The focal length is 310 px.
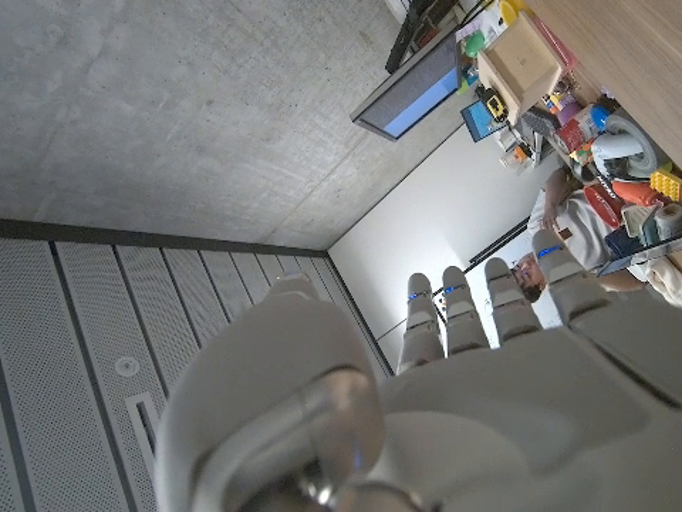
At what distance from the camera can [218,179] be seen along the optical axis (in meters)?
1.61

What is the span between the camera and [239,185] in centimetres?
170.9

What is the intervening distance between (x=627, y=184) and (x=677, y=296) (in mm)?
441

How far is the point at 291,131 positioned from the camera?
158.6cm

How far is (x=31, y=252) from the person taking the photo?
127.1 centimetres

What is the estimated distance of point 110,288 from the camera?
1382 millimetres

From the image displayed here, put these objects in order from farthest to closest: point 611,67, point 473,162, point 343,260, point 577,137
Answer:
point 343,260, point 473,162, point 577,137, point 611,67

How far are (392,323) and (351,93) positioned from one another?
1564 mm

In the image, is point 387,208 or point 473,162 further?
point 387,208

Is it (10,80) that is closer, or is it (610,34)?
(610,34)

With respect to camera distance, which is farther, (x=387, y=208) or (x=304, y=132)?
(x=387, y=208)

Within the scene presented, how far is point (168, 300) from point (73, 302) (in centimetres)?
32.8

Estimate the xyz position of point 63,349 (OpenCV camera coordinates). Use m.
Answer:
(-0.909, 0.287, 1.149)

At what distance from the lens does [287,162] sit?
5.739 feet

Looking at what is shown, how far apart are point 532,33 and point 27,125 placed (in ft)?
4.57

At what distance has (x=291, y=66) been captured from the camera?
4.329 feet

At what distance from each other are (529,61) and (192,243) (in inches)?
67.83

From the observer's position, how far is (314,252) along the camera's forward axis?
8.955 feet

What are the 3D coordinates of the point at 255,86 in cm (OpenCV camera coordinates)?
(-32.8, -61.1, 132.0)

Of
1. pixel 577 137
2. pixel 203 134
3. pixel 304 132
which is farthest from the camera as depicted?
pixel 304 132

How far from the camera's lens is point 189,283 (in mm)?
1668

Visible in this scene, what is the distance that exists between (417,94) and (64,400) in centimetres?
147.0

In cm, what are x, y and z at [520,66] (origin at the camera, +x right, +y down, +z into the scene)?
(38.5, -37.1, 64.7)
